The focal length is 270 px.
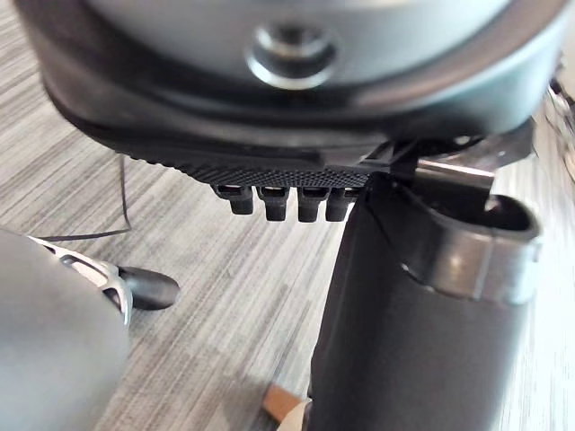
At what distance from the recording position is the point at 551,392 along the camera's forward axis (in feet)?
2.88

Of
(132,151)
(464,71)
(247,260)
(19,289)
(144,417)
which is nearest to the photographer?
(464,71)

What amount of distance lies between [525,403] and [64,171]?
1.37 m

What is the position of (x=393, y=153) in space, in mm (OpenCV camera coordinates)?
(21, -17, 59)

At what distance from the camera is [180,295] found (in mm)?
547

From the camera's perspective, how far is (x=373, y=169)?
0.221 ft

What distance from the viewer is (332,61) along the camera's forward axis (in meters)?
0.04

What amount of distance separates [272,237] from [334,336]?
23.54 inches

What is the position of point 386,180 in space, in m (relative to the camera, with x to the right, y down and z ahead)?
(0.020, -0.012, 0.063)

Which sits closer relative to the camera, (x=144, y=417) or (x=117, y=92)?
(x=117, y=92)

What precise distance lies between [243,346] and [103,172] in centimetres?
45.9

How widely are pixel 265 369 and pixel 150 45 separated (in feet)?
2.06

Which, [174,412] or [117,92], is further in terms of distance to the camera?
[174,412]

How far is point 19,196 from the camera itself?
1.584 ft

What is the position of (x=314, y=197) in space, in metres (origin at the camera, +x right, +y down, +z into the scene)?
(0.006, -0.014, 0.115)

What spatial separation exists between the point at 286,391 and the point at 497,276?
1.963 ft

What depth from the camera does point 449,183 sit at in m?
0.05

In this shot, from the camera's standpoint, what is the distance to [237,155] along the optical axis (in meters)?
0.06

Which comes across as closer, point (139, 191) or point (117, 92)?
point (117, 92)

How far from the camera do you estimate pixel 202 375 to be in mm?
527

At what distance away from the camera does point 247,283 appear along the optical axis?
0.61m

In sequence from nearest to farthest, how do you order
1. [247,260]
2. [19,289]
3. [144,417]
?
[19,289] → [144,417] → [247,260]

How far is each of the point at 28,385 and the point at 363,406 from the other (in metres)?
0.20
